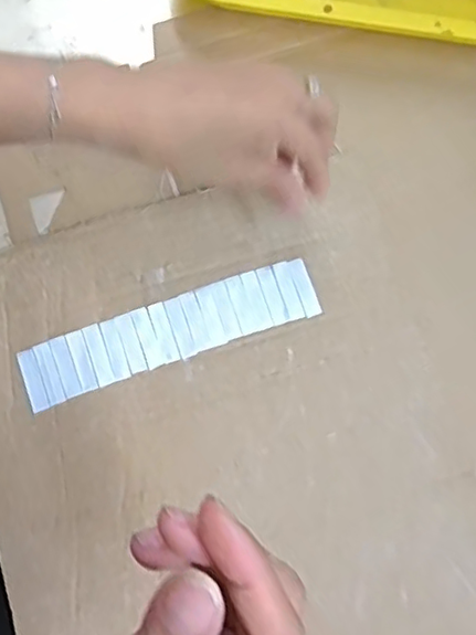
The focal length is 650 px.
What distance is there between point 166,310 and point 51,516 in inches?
5.28

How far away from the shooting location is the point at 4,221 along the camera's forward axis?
15.56 inches

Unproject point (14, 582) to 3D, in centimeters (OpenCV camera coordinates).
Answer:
(-12.9, 14.5, 39.1)

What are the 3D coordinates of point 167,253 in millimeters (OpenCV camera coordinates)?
(-46, -43, 409)

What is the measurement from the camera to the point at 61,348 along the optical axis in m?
0.398

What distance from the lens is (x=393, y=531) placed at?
0.425 meters

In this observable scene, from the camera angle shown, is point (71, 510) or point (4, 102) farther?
point (71, 510)

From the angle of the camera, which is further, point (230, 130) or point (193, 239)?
point (193, 239)

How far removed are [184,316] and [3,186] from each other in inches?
5.59

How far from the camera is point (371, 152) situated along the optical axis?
43.4cm

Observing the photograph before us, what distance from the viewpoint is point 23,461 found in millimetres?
392

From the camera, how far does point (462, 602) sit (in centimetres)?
42.8

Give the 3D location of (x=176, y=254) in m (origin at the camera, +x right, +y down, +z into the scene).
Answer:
(-0.040, -0.042, 0.410)

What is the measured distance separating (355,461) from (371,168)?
18.1 centimetres

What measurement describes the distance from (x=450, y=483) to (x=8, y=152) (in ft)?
1.101

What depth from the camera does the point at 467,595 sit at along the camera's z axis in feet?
1.406

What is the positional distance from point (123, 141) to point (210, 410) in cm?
17.7

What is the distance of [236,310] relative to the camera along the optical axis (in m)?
0.415

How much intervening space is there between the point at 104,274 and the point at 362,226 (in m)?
0.168

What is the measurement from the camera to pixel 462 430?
438 millimetres
